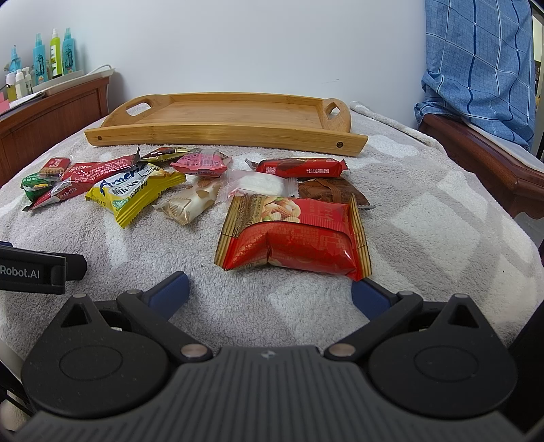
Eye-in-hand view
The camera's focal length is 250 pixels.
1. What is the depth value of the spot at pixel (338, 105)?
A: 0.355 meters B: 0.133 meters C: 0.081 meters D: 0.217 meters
A
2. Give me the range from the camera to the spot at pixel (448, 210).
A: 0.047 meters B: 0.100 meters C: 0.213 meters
C
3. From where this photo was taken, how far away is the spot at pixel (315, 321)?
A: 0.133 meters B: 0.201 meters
A
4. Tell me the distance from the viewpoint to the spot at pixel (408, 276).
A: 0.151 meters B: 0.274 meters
A
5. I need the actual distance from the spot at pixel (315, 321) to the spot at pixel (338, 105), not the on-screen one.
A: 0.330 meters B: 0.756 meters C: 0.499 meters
A
